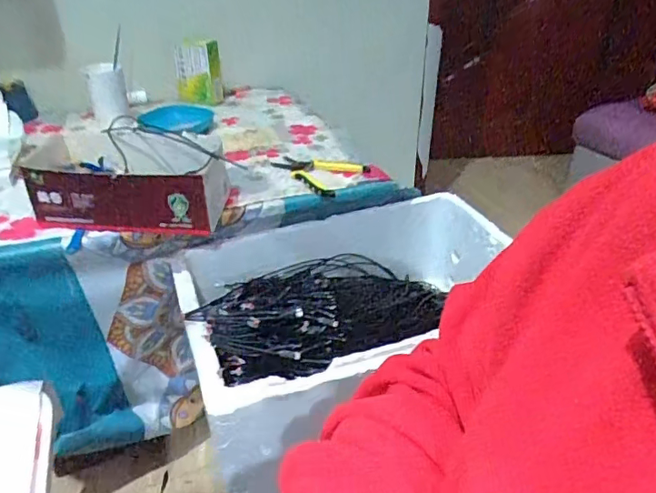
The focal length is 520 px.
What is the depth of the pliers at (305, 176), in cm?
89.7
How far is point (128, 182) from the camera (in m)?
0.69
